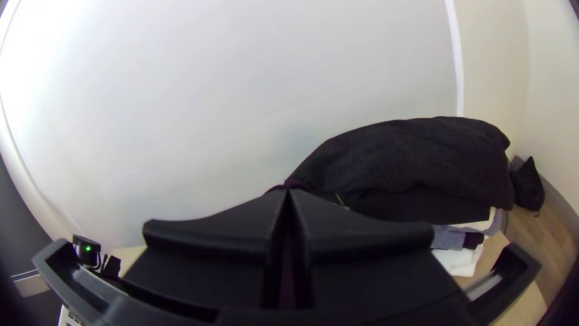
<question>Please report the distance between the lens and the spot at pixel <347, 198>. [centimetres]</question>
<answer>approx. 24.2 centimetres</answer>
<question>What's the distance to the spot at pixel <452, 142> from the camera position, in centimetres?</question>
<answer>approx. 19.7 centimetres</answer>
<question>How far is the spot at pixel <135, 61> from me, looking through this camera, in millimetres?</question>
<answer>approx. 364 millimetres</answer>
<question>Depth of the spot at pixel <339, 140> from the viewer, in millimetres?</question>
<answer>approx. 338 millimetres</answer>
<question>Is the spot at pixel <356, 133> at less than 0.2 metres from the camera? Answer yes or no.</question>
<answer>no</answer>
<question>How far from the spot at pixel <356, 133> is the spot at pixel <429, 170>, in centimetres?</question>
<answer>approx. 15.0 centimetres</answer>
